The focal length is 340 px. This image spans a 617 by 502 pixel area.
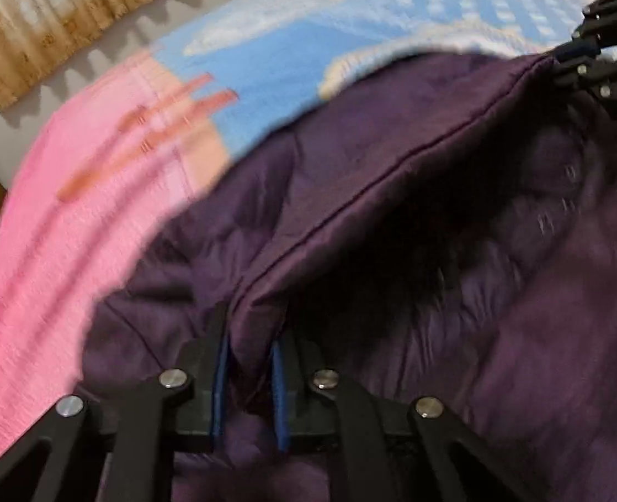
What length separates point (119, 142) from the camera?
1.369ft

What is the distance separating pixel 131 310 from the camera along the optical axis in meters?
0.180

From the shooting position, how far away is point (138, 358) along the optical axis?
16.5 cm

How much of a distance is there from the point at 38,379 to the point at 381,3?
29.33 inches

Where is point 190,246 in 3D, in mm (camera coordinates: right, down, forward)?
(-74, -3, 203)

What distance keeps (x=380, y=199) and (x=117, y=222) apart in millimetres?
286

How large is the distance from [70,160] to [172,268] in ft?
1.420

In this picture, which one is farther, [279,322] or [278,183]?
[278,183]

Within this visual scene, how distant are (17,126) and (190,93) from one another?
1672 mm

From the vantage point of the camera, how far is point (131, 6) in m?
1.187

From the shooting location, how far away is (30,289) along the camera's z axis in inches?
10.58

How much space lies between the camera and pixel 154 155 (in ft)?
1.172

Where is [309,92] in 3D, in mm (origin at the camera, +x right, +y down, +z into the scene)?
(6, -176, 350)

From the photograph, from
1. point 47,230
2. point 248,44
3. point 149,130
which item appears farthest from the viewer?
point 248,44

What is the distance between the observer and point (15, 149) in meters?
1.320

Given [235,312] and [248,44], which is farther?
[248,44]

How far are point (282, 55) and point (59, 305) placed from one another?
0.442 meters

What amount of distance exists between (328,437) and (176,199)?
274 millimetres

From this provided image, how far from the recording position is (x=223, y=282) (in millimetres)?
185

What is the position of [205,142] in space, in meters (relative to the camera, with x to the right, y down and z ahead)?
(-0.110, -0.118, 0.342)

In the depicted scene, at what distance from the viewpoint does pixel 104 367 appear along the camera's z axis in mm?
163

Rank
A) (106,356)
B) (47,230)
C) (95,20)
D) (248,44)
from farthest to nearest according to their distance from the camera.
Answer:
(95,20) > (248,44) > (47,230) > (106,356)

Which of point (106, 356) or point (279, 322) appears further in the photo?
point (106, 356)
